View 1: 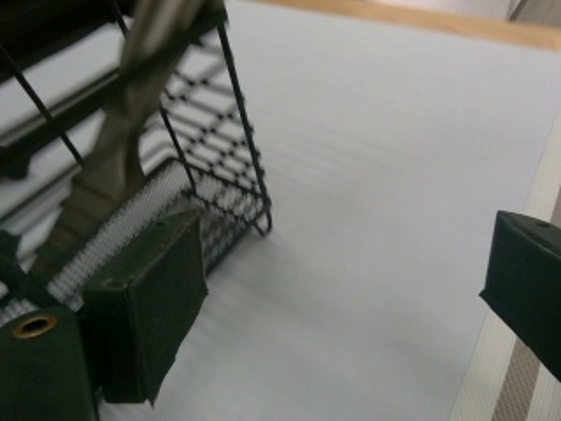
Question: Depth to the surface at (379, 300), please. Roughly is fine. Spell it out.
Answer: nineteen centimetres

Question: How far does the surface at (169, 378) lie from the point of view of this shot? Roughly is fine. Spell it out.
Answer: eighteen centimetres

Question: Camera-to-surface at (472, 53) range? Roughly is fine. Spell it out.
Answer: thirty-three centimetres

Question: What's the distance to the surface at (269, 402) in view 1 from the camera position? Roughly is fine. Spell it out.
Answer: seventeen centimetres

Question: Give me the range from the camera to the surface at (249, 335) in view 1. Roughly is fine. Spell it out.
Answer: nineteen centimetres

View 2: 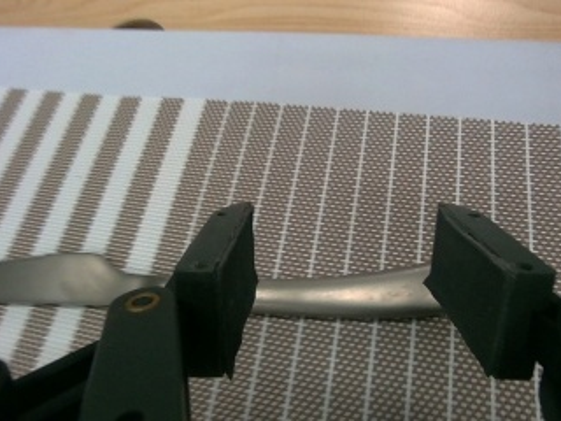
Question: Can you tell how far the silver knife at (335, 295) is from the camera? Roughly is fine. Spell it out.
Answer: thirteen centimetres

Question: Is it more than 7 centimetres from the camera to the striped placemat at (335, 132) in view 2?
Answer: yes

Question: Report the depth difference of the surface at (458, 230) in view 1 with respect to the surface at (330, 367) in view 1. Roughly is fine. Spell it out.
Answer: four centimetres

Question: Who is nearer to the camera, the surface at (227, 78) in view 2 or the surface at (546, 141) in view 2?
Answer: the surface at (546, 141) in view 2

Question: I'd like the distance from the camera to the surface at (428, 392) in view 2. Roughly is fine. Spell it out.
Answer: twelve centimetres

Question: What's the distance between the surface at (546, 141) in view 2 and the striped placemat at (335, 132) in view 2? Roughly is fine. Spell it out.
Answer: eight centimetres

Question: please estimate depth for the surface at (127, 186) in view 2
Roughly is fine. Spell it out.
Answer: seventeen centimetres

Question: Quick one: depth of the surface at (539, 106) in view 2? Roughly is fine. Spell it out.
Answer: fifteen centimetres

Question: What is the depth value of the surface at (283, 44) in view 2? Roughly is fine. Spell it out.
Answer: nineteen centimetres

